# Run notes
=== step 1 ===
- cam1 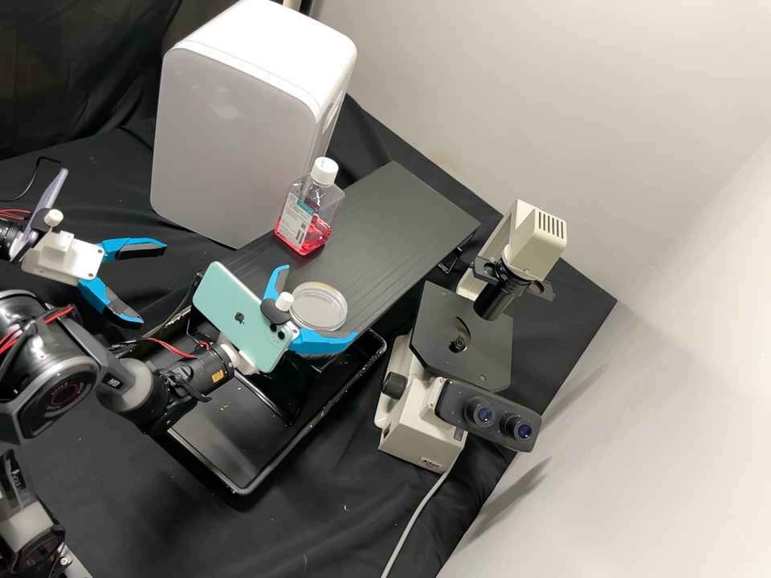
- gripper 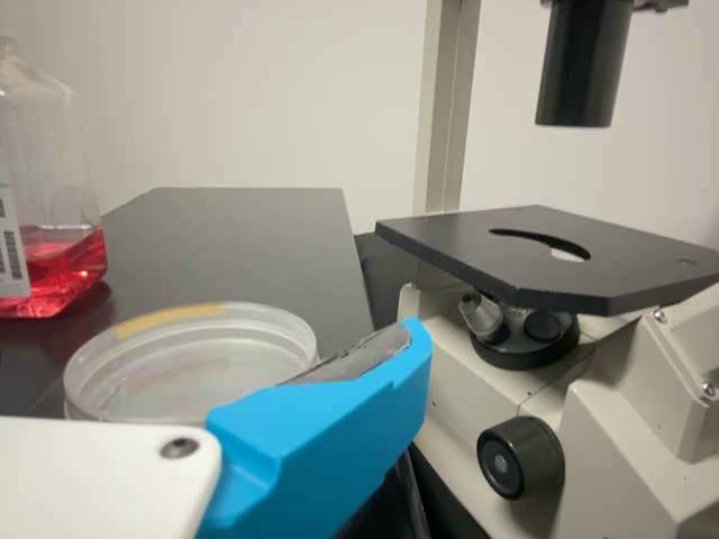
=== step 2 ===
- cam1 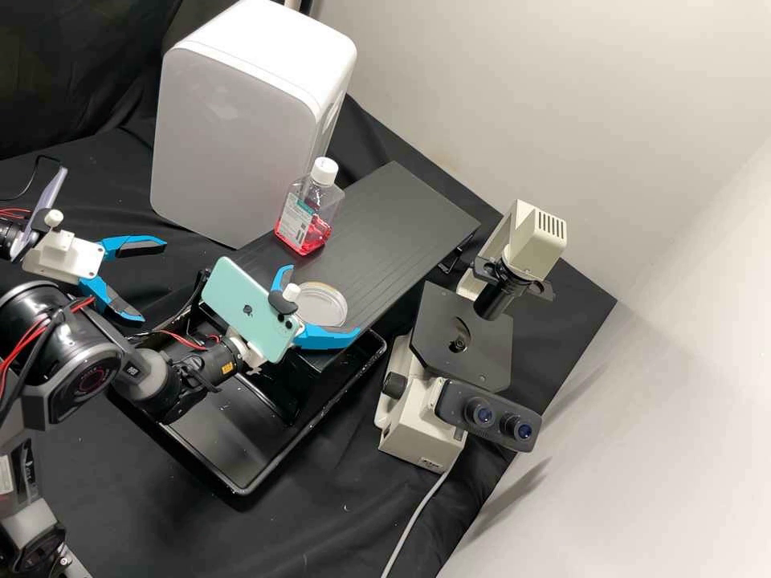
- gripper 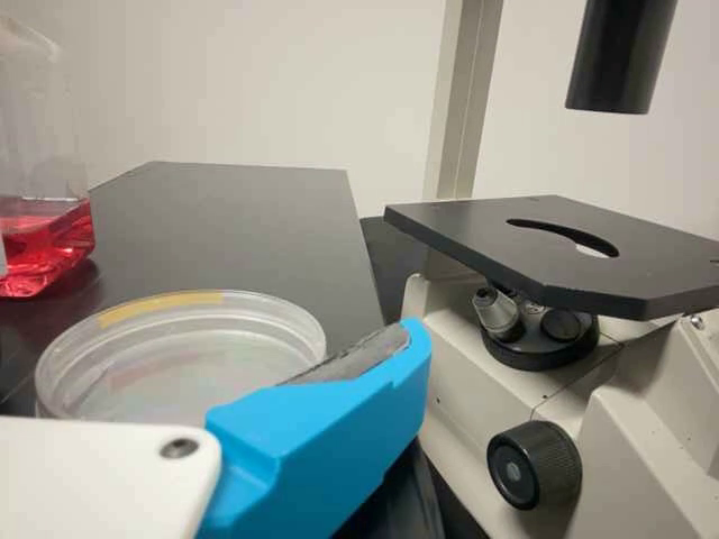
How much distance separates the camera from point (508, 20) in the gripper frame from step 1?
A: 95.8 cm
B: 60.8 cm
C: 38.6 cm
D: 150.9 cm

A

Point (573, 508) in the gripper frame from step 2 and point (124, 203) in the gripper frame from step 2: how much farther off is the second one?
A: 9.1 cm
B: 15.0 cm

B

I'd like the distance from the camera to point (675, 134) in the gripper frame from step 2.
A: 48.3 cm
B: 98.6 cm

B

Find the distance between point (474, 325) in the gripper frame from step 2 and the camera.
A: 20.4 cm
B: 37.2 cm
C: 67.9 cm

B

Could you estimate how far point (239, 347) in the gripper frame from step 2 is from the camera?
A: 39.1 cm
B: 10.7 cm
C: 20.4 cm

C

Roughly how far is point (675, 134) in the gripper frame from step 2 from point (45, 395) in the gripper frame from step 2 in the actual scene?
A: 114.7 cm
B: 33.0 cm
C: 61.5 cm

A

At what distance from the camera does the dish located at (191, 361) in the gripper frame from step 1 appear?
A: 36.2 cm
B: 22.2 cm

B

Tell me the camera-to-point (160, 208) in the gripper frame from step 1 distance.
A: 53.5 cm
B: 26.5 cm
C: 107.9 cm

A

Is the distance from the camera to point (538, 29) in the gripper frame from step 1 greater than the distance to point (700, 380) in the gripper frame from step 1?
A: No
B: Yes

B

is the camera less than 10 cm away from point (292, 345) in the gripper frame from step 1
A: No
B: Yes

A

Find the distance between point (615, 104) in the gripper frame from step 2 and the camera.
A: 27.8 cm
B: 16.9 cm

A

